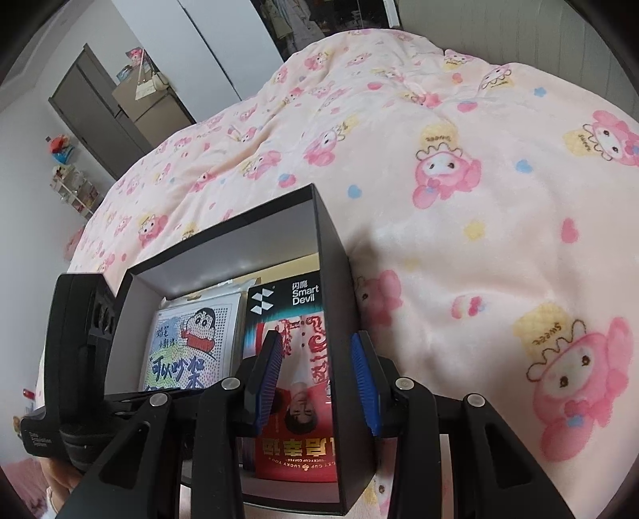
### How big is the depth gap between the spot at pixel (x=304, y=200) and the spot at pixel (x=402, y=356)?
Roughly 0.031 m.

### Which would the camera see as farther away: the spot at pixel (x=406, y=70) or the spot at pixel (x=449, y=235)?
The spot at pixel (x=406, y=70) is farther.

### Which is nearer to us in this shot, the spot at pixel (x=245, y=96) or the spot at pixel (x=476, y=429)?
The spot at pixel (x=476, y=429), by the look of it.

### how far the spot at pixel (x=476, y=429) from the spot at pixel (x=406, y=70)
Looks like 0.578 m.

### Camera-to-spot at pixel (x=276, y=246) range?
I'd estimate 0.264 m.

